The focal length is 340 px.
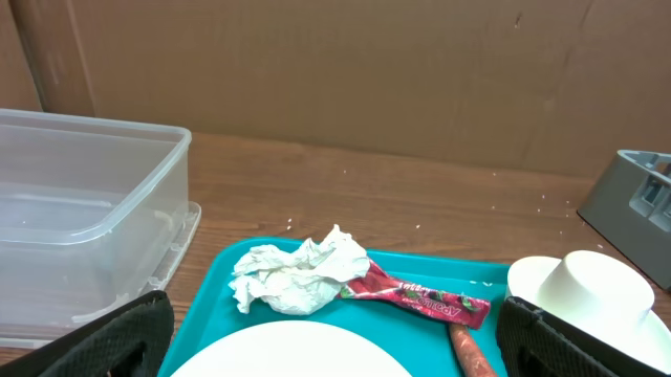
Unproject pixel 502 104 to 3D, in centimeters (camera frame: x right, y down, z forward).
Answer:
(28.0, -14.5, 57.3)

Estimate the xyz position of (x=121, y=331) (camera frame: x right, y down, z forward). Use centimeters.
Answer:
(-4.7, 3.1, 7.3)

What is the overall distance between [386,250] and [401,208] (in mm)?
99

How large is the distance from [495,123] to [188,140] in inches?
19.62

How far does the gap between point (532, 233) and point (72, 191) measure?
1.882ft

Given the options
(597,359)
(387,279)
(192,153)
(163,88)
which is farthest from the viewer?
(163,88)

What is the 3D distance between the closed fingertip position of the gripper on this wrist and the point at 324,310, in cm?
21.6

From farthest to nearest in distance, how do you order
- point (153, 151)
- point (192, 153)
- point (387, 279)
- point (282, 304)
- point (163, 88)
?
point (163, 88) → point (192, 153) → point (153, 151) → point (387, 279) → point (282, 304)

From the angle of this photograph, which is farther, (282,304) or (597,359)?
(282,304)

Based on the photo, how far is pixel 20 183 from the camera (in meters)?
0.387

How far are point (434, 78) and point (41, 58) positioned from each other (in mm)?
653

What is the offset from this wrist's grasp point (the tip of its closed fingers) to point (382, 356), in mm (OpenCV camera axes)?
(33, 85, 145)

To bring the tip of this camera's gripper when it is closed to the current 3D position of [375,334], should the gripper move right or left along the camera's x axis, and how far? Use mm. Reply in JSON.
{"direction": "right", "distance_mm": 33}

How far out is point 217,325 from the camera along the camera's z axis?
0.274 m

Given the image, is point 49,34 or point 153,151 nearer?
point 153,151

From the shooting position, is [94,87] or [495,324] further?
[94,87]

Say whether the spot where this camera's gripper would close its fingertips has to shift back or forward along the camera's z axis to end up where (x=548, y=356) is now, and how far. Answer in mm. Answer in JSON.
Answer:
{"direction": "back", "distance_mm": 21}

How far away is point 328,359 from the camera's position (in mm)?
243

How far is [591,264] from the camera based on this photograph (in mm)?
262

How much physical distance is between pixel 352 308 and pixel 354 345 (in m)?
0.057

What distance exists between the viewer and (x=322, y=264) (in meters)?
0.278

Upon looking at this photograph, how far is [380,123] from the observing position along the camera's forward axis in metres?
0.597

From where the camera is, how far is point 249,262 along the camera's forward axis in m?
0.286

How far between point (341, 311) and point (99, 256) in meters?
0.189

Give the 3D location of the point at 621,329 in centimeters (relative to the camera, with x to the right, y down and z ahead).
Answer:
(20.1, 9.9, 23.8)

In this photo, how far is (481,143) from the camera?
24.00 inches

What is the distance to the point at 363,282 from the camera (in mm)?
308
